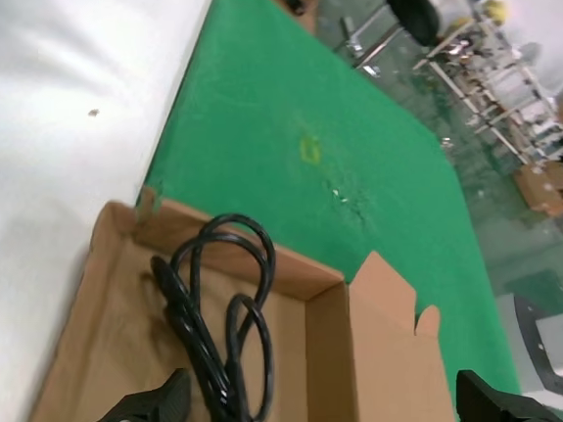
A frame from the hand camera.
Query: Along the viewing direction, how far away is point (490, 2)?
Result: 3.73 m
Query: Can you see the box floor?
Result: yes
